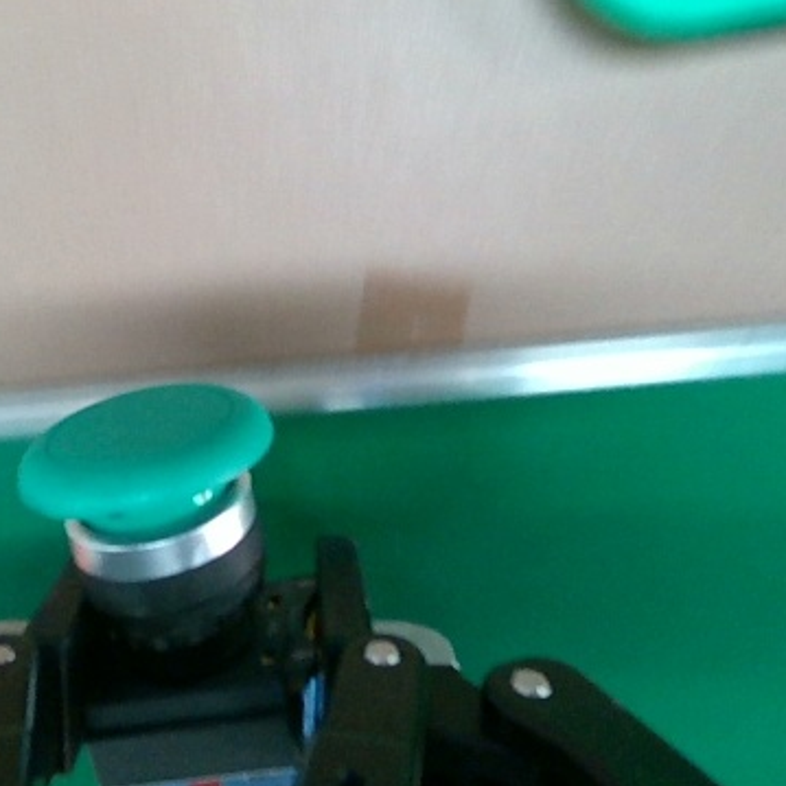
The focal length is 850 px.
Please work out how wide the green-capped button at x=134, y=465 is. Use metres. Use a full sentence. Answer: The physical width of the green-capped button at x=134, y=465 comes out to 0.039 metres.
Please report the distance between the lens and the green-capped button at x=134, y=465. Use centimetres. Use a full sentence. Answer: In camera coordinates, the green-capped button at x=134, y=465 has a depth of 12.4 centimetres.
